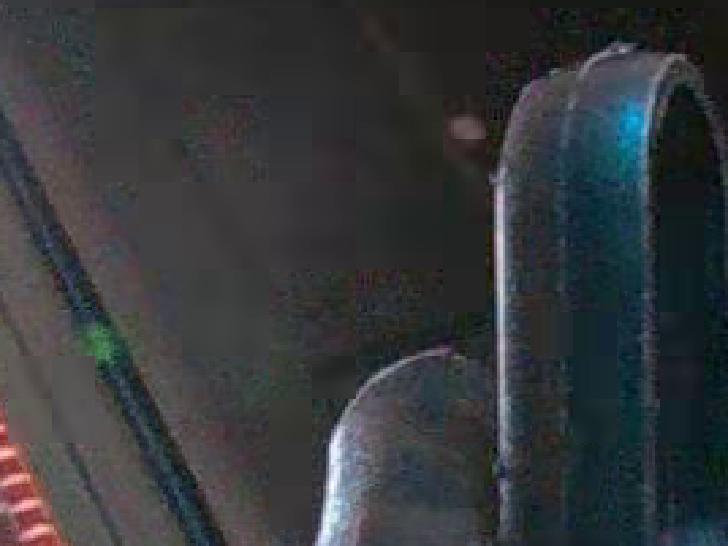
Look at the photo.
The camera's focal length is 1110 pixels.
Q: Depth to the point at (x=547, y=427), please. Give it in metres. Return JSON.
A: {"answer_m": 0.069}
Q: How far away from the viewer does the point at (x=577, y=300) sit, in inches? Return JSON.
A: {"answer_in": 2.7}
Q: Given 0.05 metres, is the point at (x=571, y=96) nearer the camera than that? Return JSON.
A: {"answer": false}
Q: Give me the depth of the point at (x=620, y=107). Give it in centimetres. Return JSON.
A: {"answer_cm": 7.1}
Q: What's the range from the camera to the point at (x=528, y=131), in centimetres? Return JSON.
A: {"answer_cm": 7.5}
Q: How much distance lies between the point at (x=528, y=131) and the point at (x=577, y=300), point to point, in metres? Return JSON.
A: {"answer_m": 0.013}
